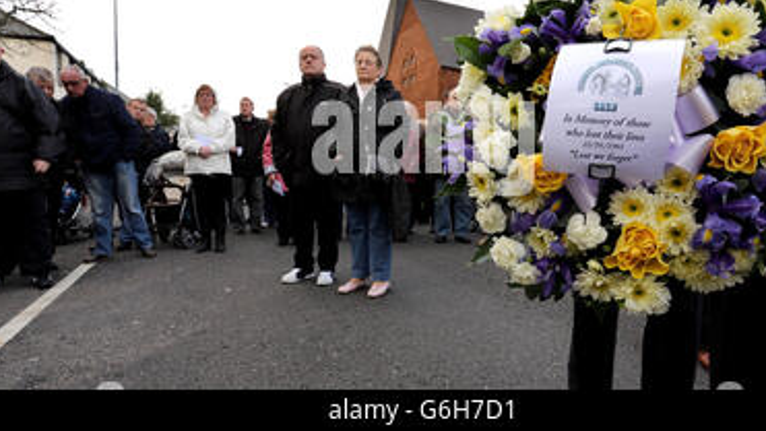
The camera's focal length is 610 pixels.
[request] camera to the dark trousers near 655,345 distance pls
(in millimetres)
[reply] Somewhere near 1955 mm.
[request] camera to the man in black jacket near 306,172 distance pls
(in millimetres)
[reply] Somewhere near 4250 mm.
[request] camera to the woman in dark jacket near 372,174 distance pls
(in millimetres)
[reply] Somewhere near 3957 mm.
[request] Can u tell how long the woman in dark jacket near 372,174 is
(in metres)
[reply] I make the woman in dark jacket near 372,174 about 1.618 m.
